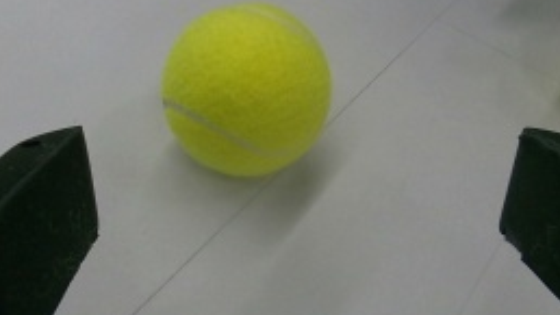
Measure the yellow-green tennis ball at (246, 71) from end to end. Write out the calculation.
True size ≈ 6.1 cm
Edges: (246, 5), (246, 174)
Size in pixels = 174 - 5 = 169 px
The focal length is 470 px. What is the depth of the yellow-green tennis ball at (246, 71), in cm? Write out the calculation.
Depth = focal length × true size / size in pixels = 470 × 6.1 / 169 = 17.0 cm
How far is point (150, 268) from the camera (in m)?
0.179
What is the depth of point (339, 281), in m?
0.183
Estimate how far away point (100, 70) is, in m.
0.236
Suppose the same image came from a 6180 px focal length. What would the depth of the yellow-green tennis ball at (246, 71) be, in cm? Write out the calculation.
Depth = focal length × true size / size in pixels = 6180 × 6.1 / 169 = 223.1 cm
